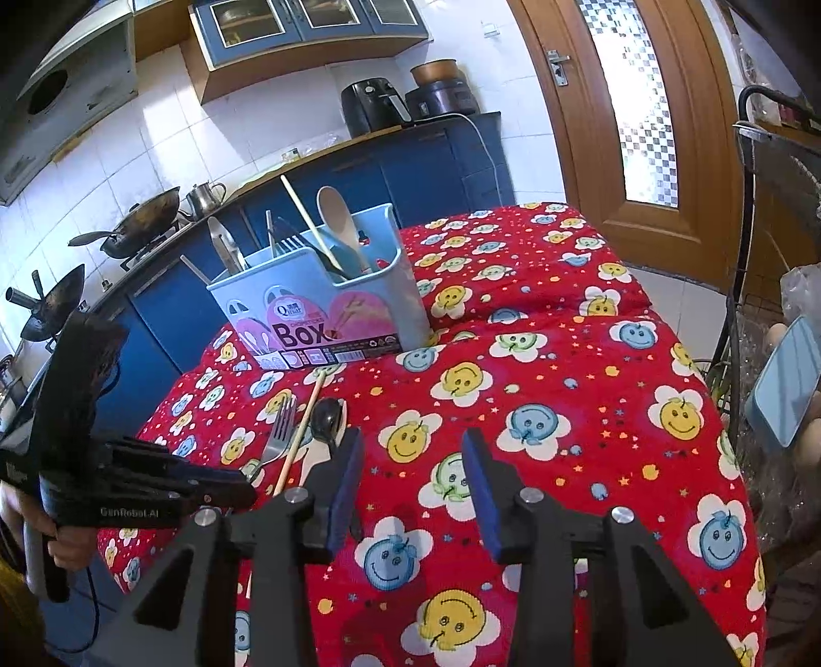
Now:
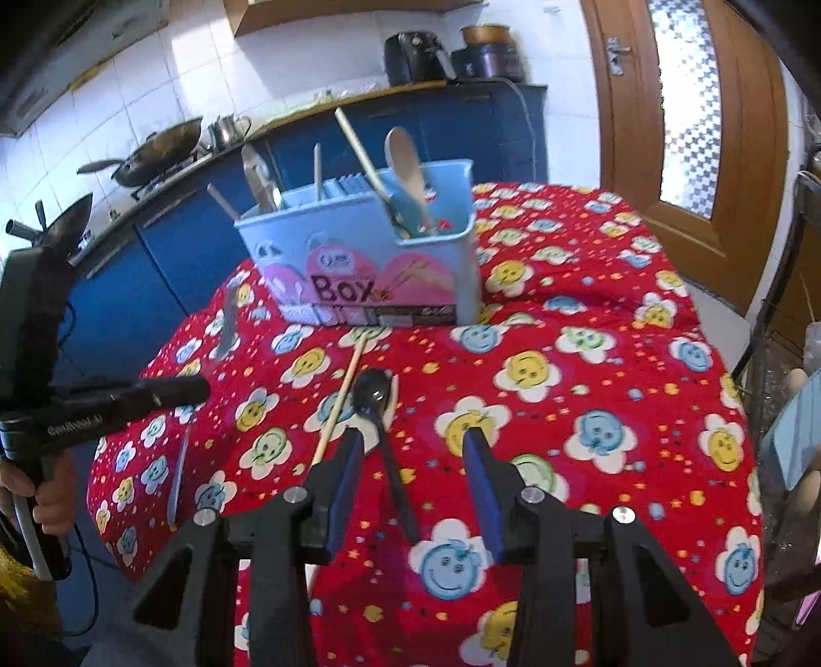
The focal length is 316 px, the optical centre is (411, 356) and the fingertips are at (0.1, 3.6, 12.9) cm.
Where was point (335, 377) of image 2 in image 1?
[299, 411]
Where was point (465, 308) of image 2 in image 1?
[407, 335]
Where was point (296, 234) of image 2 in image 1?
[255, 291]
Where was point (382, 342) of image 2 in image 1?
[338, 376]
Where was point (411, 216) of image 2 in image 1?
[349, 261]
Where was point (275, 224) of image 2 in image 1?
[238, 284]
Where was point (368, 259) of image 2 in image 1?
[315, 304]
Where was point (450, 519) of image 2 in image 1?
[389, 517]
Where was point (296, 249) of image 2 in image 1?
[257, 303]
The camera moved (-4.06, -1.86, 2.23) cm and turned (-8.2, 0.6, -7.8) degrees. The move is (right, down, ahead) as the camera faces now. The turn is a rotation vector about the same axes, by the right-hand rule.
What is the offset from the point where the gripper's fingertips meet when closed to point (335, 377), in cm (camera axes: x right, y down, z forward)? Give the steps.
Same point in image 1: (299, 411)
Lens distortion: too large to triangulate
Depth ≈ 21.8 cm
Right of the camera ≈ -5.4 cm
Down from the camera ≈ 1.5 cm
Offset = (right, down, depth) - fingertips = (-5.4, 1.5, 21.8) - (0.1, 3.6, 12.9) = (-5.5, -2.1, 8.9) cm
Between the fingers? no
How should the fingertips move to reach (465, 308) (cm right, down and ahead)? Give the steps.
Same point in image 1: (407, 335)
Lens distortion: small
With the camera's turn undone = (407, 335) rotated by (8.2, -0.6, 7.8) degrees = (410, 288)
Disparity in x = 410 - 465 = -55 px
Pixels from centre = 410 - 411 = -1 px
Depth = (focal length * move right - pixels from centre * move ahead) / disparity = (316 * (-4.06) - (-1) * 2.23) / (-55) = (-1282.96 - (-2.23)) / (-55) = -1280.73 / (-55) = 23.3 cm
Right of the camera = (x - centre x) * depth / focal length = (465 - 411) * 23.3 / 316 = 4.0 cm
Down from the camera = (y - centre y) * depth / focal length = (308 - 356) * 23.3 / 316 = -3.5 cm
Offset = (right, down, depth) - fingertips = (4.0, -3.5, 23.3) - (0.1, 3.6, 12.9) = (3.9, -7.1, 10.4) cm
Between the fingers? no
